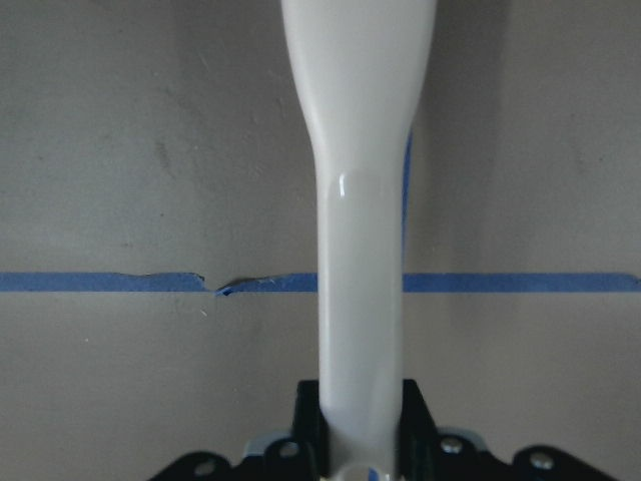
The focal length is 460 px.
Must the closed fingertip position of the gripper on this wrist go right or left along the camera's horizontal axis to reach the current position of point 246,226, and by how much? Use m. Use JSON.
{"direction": "left", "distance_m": 0.045}

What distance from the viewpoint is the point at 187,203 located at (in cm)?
19.3

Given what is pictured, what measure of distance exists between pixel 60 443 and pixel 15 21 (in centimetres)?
21.7

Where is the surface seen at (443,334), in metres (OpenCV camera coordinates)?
(0.055, 0.046, 0.218)

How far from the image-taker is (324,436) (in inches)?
5.09

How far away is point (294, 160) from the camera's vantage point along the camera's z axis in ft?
0.602

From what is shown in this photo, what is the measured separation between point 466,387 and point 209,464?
0.162m

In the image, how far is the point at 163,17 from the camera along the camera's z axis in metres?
0.162

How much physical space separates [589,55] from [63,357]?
26.5cm

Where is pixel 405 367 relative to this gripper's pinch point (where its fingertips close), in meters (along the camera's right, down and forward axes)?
(0.028, 0.004, 0.068)

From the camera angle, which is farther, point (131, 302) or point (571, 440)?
point (571, 440)

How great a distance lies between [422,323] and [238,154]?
4.42 inches

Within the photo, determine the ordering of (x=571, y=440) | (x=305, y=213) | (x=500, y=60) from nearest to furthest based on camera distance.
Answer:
(x=500, y=60) → (x=305, y=213) → (x=571, y=440)

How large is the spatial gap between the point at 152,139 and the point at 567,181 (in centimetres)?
16.5

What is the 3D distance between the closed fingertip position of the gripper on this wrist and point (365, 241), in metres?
0.068

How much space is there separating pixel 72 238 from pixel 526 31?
0.198 m

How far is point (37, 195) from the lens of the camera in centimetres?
19.3

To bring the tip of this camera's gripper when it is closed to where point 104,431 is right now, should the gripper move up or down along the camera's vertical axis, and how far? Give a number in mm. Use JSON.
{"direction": "down", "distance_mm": 46}

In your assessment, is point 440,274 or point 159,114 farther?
point 440,274

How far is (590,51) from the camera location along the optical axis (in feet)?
0.535

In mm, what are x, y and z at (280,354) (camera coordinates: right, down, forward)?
(-22, 57, 226)

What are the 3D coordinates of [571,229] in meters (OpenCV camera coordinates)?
(0.103, -0.003, 0.194)

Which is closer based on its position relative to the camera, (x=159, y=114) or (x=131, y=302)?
(x=159, y=114)

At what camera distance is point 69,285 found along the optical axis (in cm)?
21.1

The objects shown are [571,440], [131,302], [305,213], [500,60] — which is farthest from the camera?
[571,440]

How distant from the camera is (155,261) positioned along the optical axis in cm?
20.5

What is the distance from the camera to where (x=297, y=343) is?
0.730 ft
